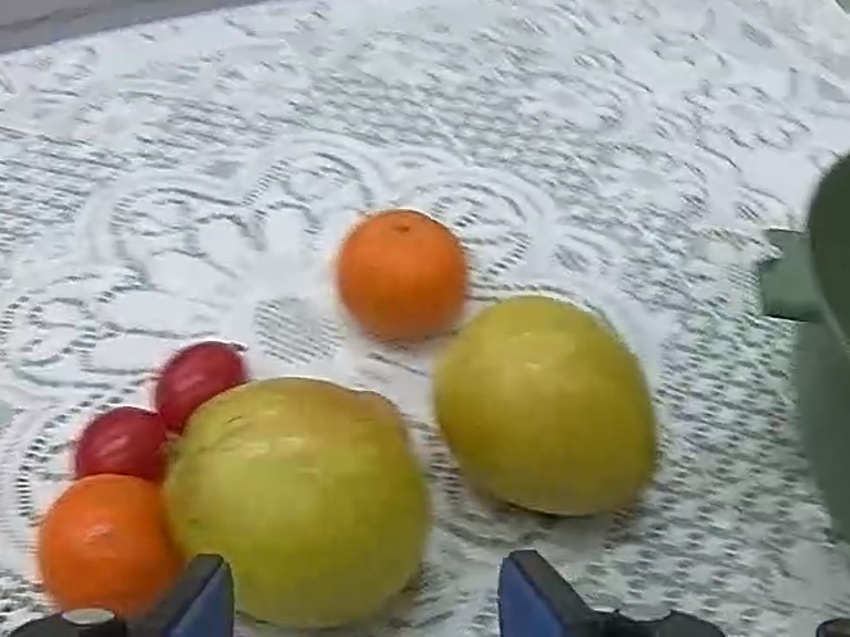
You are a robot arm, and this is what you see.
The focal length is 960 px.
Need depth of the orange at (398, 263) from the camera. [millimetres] Approximately 318 mm
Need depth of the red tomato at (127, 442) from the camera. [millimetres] Approximately 276 mm
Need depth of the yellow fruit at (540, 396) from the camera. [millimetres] Approximately 252 mm
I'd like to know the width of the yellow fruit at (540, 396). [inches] Approximately 2.4 in
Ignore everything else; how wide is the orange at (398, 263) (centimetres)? Approximately 4.4 cm
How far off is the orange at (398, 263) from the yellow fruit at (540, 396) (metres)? Approximately 0.086 m
